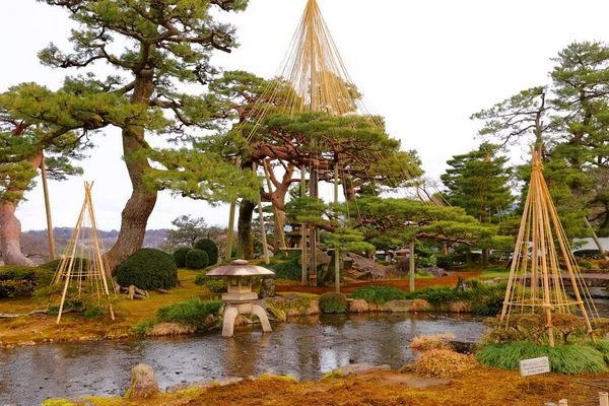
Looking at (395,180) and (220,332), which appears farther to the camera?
(395,180)

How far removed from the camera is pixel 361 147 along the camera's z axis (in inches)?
568

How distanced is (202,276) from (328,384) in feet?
34.5

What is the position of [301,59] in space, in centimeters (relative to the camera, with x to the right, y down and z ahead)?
(-9, -499, 1562)

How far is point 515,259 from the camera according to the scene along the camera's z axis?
698cm

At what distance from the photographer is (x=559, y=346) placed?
608cm

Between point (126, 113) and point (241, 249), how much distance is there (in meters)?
10.9

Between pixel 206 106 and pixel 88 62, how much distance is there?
407 cm

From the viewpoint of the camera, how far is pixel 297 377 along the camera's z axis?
6.47 metres

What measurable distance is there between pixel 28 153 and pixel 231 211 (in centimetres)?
681

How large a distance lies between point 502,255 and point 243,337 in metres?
20.5

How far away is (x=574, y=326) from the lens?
20.1ft

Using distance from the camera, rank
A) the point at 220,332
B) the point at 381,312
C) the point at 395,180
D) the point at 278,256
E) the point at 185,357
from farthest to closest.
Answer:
the point at 278,256 > the point at 395,180 > the point at 381,312 > the point at 220,332 > the point at 185,357

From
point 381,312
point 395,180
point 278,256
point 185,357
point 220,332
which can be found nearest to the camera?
point 185,357

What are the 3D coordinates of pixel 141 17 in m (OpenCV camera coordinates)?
(-4.87, -5.54, 13.44)

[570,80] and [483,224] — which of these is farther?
[570,80]

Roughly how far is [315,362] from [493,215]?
1934cm

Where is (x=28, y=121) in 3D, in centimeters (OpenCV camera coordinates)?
(-740, -220, 1207)

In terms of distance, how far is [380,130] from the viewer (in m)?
13.5

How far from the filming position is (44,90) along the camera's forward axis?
39.0 ft

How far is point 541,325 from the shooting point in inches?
241

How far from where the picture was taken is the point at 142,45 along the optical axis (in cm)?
1450

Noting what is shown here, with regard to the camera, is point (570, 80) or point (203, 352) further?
point (570, 80)
